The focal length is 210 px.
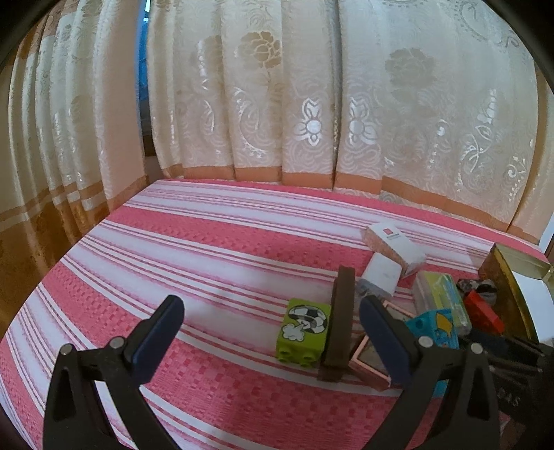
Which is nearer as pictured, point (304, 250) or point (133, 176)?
point (304, 250)

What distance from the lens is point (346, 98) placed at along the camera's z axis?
258 mm

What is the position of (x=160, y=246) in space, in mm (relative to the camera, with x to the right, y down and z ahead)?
(-143, 13, 248)

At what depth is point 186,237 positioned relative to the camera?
26.4 cm

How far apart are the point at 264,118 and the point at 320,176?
0.479ft

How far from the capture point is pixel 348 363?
11.8cm

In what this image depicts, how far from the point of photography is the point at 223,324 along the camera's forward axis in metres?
0.166

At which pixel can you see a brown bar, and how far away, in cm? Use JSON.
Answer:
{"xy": [341, 318], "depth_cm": 14.5}

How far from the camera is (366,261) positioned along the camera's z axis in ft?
0.752

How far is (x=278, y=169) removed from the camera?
38.6cm

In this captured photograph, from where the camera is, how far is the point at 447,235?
0.274 meters

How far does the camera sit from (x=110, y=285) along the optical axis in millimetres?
188

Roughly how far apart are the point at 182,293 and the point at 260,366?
105 millimetres

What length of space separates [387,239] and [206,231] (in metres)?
0.229

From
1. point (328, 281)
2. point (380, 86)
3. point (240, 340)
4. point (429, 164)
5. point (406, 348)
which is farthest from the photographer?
point (429, 164)

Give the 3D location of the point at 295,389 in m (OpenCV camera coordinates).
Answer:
(0.017, 0.109, 0.122)

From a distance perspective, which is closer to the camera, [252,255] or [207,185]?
[252,255]

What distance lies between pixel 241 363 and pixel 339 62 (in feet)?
1.278
